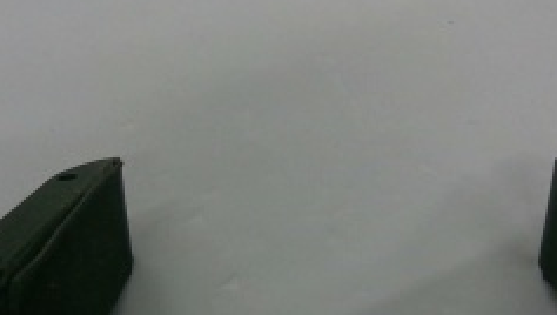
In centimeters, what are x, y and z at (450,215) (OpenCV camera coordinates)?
(3.7, 1.2, 10.9)

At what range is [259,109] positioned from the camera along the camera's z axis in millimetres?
121

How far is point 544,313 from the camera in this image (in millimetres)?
99

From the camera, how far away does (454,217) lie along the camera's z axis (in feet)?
0.357

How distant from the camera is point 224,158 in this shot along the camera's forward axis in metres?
0.115

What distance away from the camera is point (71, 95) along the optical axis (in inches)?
4.85

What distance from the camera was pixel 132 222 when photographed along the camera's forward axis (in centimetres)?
10.9

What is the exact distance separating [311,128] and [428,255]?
0.126 feet

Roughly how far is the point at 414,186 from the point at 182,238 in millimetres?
51

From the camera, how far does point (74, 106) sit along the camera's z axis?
4.79 inches

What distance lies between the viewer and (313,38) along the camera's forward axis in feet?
0.433

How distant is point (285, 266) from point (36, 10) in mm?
95

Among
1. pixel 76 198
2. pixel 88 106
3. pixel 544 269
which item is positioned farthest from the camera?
pixel 88 106

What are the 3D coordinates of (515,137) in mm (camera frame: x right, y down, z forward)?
(56, -5, 118)

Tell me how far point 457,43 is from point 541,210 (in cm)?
4.8

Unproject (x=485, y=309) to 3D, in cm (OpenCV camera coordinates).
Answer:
(4.1, 3.0, 9.9)

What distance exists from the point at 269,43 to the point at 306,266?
5.9 cm

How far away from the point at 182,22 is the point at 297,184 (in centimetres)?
5.5

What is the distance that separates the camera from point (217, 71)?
0.415 feet

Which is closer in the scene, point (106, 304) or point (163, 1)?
point (106, 304)

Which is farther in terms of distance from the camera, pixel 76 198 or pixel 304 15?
pixel 304 15

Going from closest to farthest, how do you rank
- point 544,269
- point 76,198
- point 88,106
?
point 76,198 → point 544,269 → point 88,106
